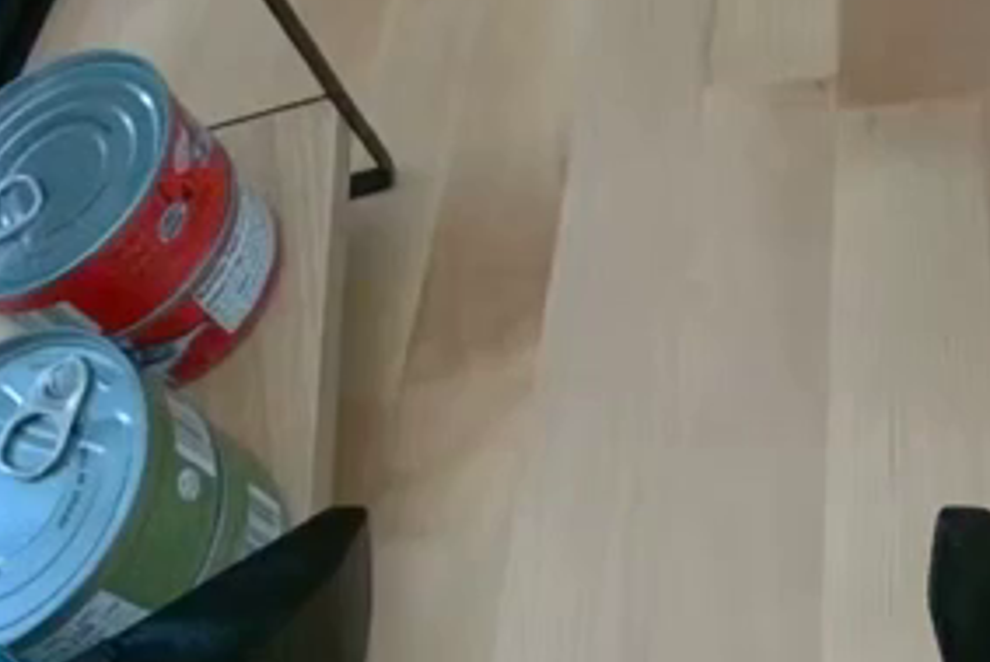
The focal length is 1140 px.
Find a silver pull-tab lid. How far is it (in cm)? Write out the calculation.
Location: (43, 422)
Opposite edges: (11, 473), (85, 362)
Apparent size = √((85 − 11)² + (473 − 362)²) = 133 px
True size ≈ 3.1 cm
Depth = focal length × true size / apparent size = 1140 × 3.1 / 133 = 26.6 cm
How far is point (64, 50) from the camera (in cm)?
52.8
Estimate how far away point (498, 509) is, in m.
0.345
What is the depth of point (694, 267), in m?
0.366
